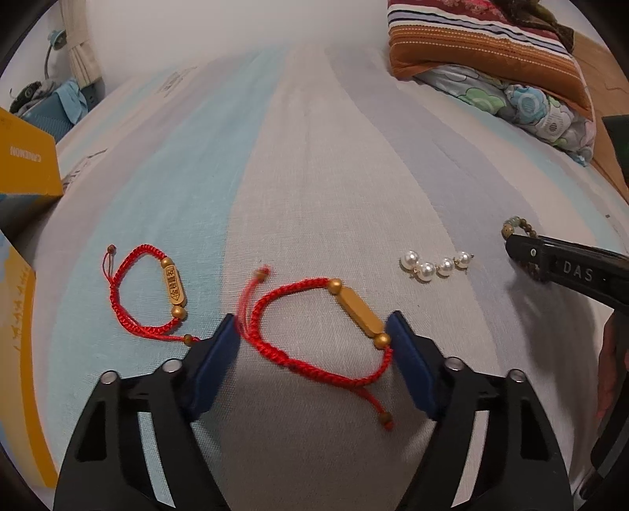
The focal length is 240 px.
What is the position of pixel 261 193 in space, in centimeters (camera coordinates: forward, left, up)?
(17.9, 3.9, 5.0)

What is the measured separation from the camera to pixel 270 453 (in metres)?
0.08

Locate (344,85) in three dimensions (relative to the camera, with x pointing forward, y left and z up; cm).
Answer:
(43.1, -7.1, 38.1)

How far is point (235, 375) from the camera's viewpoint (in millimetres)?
99

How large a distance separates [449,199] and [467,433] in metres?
0.19

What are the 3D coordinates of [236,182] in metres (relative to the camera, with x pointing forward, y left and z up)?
(0.189, 0.064, 0.063)

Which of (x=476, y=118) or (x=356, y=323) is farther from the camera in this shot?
(x=476, y=118)

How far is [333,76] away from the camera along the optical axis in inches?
18.84

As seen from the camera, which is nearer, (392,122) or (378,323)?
(378,323)

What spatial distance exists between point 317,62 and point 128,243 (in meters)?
0.74

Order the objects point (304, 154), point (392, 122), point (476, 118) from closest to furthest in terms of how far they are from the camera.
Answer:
point (304, 154) < point (392, 122) < point (476, 118)

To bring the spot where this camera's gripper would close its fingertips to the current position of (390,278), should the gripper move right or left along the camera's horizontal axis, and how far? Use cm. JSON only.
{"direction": "right", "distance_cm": 4.4}

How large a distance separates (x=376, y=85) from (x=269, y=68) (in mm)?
319

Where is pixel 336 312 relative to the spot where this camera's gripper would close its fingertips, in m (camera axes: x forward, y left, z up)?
(-0.013, -0.012, 0.008)

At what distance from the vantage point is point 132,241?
0.15 m

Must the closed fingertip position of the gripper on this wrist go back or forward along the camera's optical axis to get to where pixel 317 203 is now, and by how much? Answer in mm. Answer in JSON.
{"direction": "forward", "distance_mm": 39}

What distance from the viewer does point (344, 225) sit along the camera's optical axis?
0.514 ft

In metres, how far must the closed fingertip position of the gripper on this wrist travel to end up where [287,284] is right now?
0.03

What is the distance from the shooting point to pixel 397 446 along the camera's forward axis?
0.08 metres

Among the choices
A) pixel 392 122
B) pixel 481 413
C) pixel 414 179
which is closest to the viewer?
pixel 481 413

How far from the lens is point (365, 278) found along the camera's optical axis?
0.432 ft

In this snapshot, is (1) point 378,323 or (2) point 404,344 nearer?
(2) point 404,344

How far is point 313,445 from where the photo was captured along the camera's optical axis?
8.1 cm

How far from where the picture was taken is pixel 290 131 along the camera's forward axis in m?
0.26

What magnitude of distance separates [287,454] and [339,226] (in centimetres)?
13.4

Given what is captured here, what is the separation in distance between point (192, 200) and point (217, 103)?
1.039 ft

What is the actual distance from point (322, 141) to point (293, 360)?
0.722 feet
